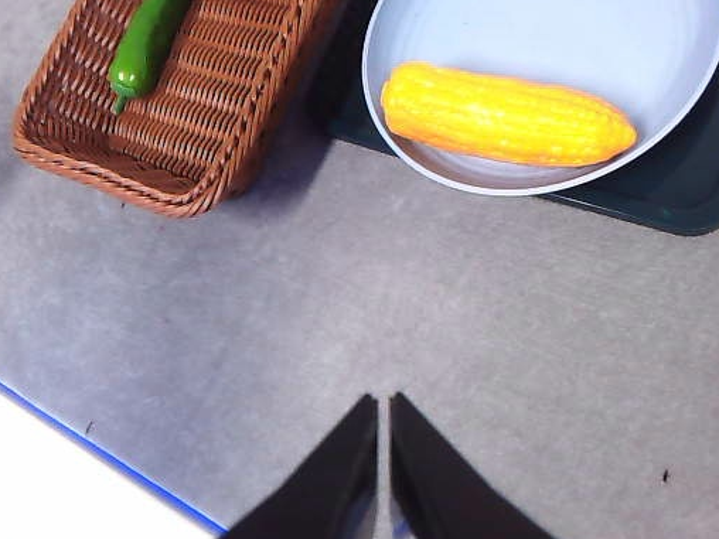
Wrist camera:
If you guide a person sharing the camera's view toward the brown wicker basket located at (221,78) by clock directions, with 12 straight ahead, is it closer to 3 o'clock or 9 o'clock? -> 9 o'clock.
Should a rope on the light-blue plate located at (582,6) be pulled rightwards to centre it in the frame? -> No.
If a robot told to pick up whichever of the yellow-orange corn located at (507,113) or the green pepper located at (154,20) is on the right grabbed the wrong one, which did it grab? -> The green pepper.
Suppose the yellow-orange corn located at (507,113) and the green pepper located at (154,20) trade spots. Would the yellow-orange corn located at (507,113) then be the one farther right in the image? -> No.
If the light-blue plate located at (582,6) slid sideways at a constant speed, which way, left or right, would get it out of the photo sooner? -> Right.
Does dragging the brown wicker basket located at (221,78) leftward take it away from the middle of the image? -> Yes.
